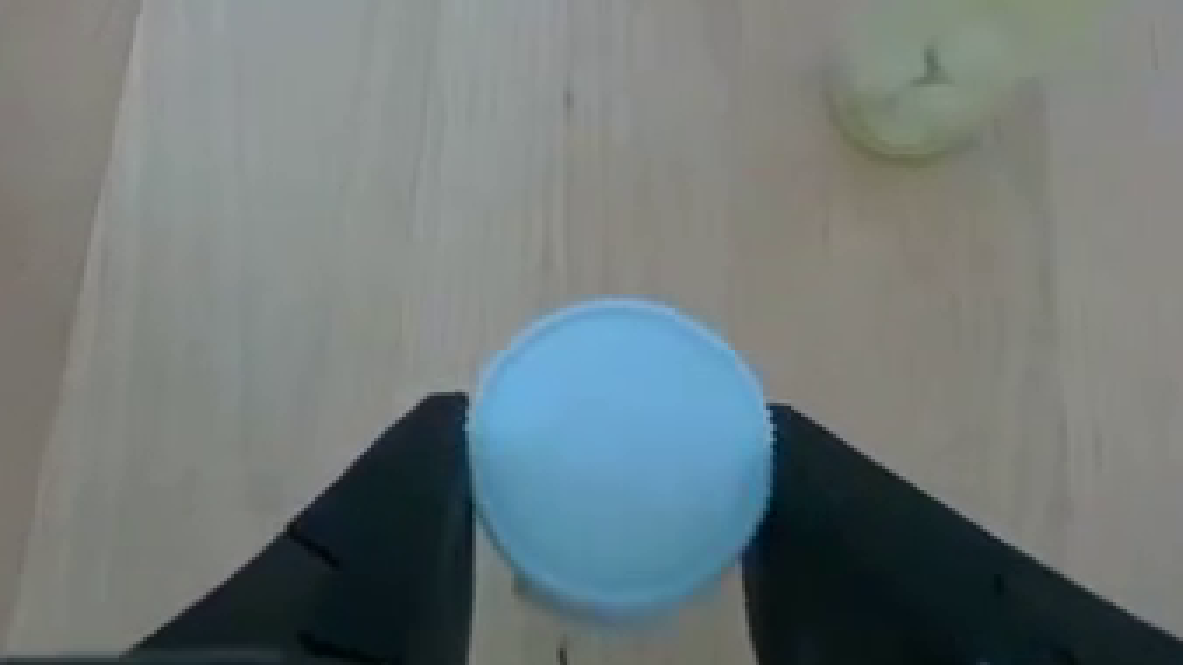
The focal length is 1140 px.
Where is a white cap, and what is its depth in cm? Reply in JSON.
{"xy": [617, 428], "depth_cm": 9.4}
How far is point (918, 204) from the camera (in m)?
0.167
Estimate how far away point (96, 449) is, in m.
0.157
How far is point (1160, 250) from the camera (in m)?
0.164
